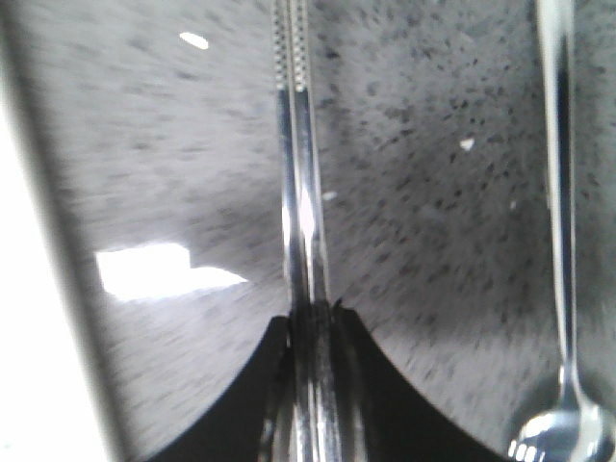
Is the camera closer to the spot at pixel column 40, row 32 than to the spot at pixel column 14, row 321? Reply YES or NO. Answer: YES.
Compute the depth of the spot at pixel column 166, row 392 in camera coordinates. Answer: The camera is 157 mm from the spot at pixel column 166, row 392.
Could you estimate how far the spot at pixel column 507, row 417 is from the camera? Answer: About 152 mm from the camera.
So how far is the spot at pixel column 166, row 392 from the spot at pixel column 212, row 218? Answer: Around 61 mm, point to point.
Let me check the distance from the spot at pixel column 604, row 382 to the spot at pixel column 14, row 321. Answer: Somewhere around 186 mm.
